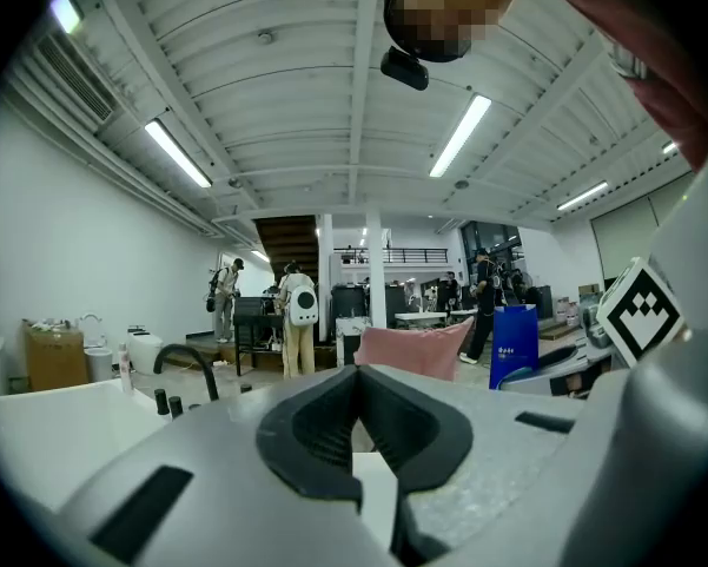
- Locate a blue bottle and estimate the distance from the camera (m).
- not in the image
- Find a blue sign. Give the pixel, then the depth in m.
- <513, 344>, 0.16 m
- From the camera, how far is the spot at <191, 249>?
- 2.86 m
